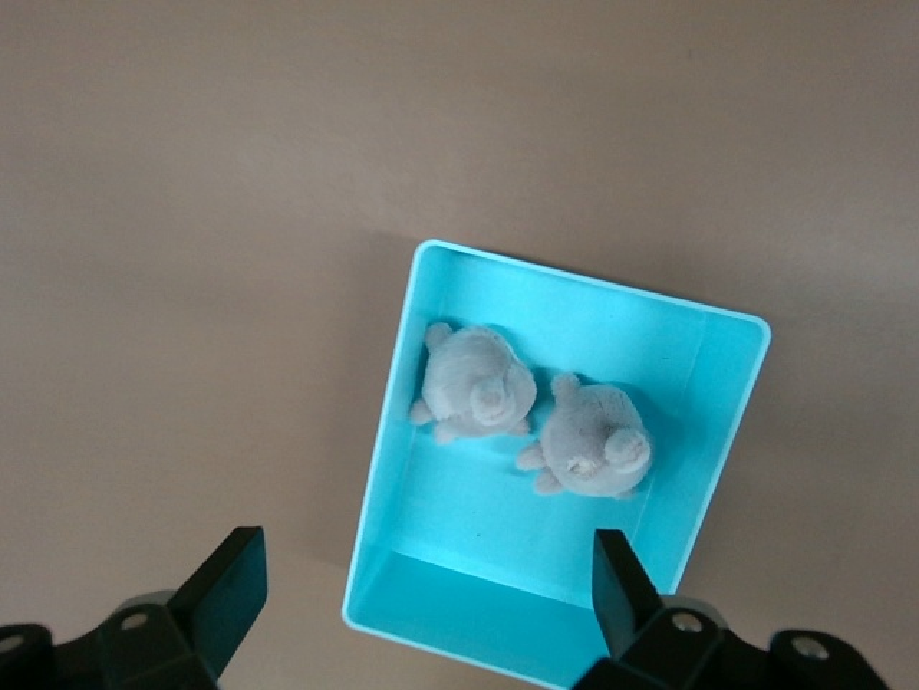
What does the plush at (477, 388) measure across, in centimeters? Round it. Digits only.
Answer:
9
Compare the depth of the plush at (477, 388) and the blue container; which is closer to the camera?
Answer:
plush
